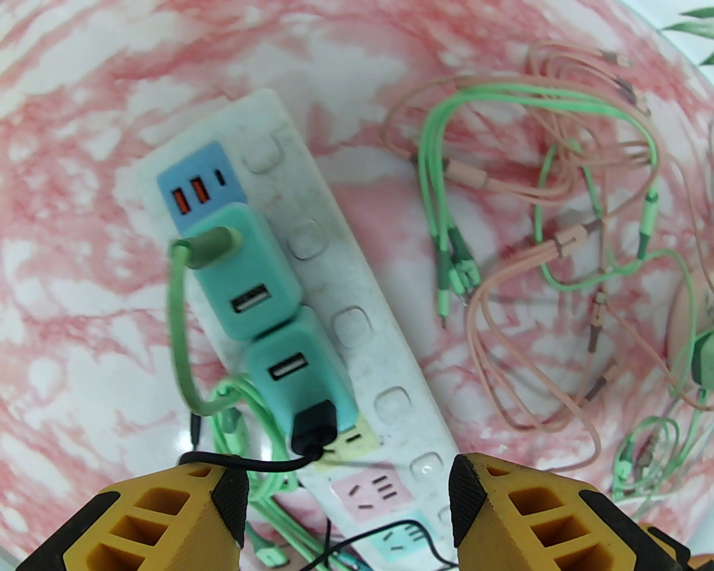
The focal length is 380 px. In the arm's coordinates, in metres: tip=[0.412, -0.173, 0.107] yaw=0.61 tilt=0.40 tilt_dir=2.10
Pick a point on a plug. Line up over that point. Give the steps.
Plug: at (293, 366)
Spot straight below the gripper: (325, 449)
Gap right in the image ≈ -0.010 m
Gap up in the image ≈ 0.019 m
Image right, in the arm's axes = (cos(yaw), sin(yaw)) = (cos(0.61), sin(0.61)) = (0.820, 0.573)
Image up, in the arm's axes = (-sin(yaw), cos(yaw)) = (-0.573, 0.820)
Move = gap right * image right + gap up * image up = -0.010 * (0.820, 0.573) + 0.019 * (-0.573, 0.820) = (-0.019, 0.010) m
New position = tip + move = (0.412, -0.173) + (-0.019, 0.010) = (0.393, -0.163) m
Length of the move = sqrt((-0.019)^2 + 0.010^2) = 0.021 m
Lined up to begin with (within 0.02 m)? 0.021 >= 0.02, so no
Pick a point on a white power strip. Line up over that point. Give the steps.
White power strip: at (400, 450)
Spot straight below the gripper: (325, 449)
Gap right in the image ≈ 0.037 m
Gap up in the image ≈ -0.039 m
Image right, in the arm's axes = (cos(yaw), sin(yaw)) = (cos(0.61), sin(0.61)) = (0.820, 0.573)
Image up, in the arm's axes = (-sin(yaw), cos(yaw)) = (-0.573, 0.820)
Move = gap right * image right + gap up * image up = 0.037 * (0.820, 0.573) + (-0.039) * (-0.573, 0.820) = (0.053, -0.011) m
New position = tip + move = (0.412, -0.173) + (0.053, -0.011) = (0.465, -0.184) m
Length of the move = sqrt(0.053^2 + (-0.011)^2) = 0.054 m
Lined up to begin with (within 0.02 m)? 0.054 >= 0.02, so no
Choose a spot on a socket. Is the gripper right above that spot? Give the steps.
Socket: at (375, 492)
Spot straight below the gripper: (325, 449)
Gap right in the image ≈ 0.027 m
Gap up in the image ≈ -0.065 m
Image right, in the arm's axes = (cos(yaw), sin(yaw)) = (cos(0.61), sin(0.61)) = (0.820, 0.573)
Image up, in the arm's axes = (-sin(yaw), cos(yaw)) = (-0.573, 0.820)
Move = gap right * image right + gap up * image up = 0.027 * (0.820, 0.573) + (-0.065) * (-0.573, 0.820) = (0.059, -0.038) m
New position = tip + move = (0.412, -0.173) + (0.059, -0.038) = (0.471, -0.211) m
Length of the move = sqrt(0.059^2 + (-0.038)^2) = 0.070 m
Lined up (within 0.02 m)? 0.070 >= 0.02, so no
